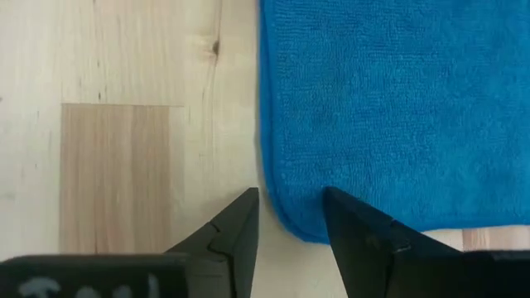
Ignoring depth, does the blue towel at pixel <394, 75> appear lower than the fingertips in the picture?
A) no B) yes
A) no

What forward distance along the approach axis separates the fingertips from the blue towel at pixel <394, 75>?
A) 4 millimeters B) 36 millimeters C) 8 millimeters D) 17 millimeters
B) 36 millimeters

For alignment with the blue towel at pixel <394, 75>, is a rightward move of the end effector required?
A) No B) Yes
B) Yes

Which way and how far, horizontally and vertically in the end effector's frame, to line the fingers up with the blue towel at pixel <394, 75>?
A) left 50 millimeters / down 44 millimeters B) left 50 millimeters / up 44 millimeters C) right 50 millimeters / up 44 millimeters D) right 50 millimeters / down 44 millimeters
C) right 50 millimeters / up 44 millimeters

